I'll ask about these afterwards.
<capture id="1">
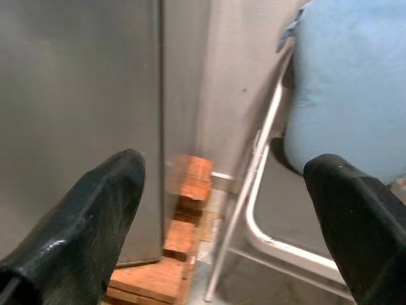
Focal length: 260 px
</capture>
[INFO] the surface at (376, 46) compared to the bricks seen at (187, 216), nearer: The surface at (376, 46)
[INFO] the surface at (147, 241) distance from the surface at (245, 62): 0.56 m
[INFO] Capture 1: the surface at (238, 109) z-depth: 0.86 m
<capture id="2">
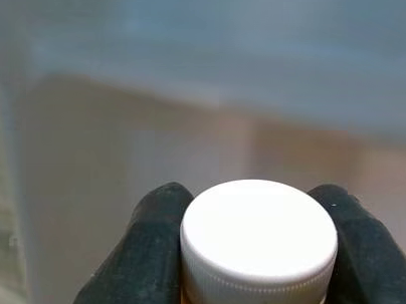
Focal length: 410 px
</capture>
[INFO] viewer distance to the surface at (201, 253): 0.07 m
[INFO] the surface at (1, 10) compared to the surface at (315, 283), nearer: The surface at (315, 283)
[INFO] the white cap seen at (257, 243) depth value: 0.07 m
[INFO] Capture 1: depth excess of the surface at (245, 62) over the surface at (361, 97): 0.22 m
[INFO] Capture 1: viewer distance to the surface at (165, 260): 0.67 m
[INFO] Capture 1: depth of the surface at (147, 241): 0.57 m
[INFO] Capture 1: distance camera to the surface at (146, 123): 0.34 m
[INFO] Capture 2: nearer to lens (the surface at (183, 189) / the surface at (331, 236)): The surface at (331, 236)
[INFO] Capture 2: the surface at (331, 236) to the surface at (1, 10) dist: 0.19 m
